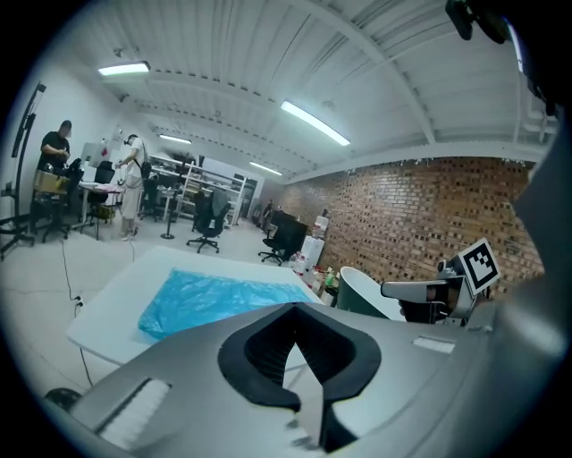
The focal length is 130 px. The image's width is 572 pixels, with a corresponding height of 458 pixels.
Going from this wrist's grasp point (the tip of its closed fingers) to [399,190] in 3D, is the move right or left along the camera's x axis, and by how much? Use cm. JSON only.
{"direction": "right", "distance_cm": 153.5}

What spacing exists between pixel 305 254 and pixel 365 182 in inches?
67.43

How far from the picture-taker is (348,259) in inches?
82.00

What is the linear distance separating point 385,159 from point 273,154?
10.102 ft

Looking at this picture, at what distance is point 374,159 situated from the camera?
6.408ft

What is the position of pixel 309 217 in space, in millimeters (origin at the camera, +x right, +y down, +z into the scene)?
(567, -347, 3386)

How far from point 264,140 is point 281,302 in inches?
152.10

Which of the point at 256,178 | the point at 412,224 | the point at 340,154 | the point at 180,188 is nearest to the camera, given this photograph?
the point at 412,224

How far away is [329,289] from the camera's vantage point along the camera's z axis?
166.1 cm

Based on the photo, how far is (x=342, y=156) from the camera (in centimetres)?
277.1

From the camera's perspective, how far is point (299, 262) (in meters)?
2.26

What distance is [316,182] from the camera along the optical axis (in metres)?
3.45

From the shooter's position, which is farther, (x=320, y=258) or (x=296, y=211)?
(x=296, y=211)

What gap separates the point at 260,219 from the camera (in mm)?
5436

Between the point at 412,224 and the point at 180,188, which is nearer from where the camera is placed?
the point at 412,224

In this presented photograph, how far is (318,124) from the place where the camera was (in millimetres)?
1527

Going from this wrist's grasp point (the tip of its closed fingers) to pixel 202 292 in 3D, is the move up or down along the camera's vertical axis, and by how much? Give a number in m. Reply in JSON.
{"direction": "down", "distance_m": 0.157}

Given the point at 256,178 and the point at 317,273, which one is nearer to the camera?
the point at 317,273

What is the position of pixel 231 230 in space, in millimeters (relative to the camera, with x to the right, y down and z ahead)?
(-1920, -38, 4474)

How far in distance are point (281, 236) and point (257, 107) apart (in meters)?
2.66

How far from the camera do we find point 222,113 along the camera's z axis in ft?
7.31

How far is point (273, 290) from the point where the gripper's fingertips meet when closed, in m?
0.50

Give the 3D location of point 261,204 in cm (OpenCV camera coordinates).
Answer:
(-107.0, -111.7, 544.0)

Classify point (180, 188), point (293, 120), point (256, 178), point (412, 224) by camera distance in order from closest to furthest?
point (412, 224) → point (293, 120) → point (180, 188) → point (256, 178)

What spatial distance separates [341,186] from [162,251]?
288.0cm

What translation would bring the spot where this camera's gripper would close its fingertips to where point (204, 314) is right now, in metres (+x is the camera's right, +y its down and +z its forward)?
(-0.246, 0.184, 0.204)

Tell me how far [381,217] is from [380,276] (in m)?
0.83
